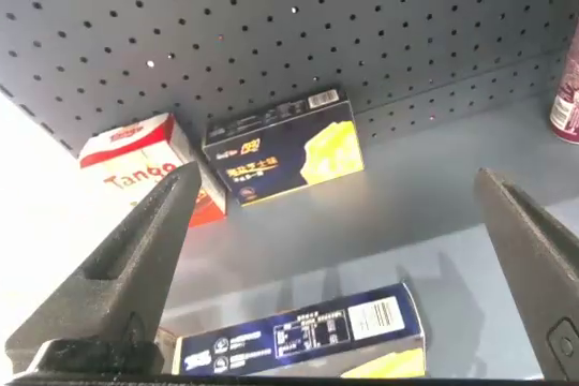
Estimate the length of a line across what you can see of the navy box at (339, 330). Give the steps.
Actual span: about 12.7 cm
Edges: (219, 330), (421, 330)
Span in the image = 421 - 219 = 202 px
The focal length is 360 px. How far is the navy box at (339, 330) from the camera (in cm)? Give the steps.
Depth = focal length * actual span / span in the image = 360 * 12.7 / 202 = 22.6 cm
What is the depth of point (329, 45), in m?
0.36
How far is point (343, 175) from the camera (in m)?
0.44
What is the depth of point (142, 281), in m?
0.09
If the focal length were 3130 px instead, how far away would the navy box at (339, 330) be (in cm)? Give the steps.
Depth = focal length * actual span / span in the image = 3130 * 12.7 / 202 = 196.8 cm
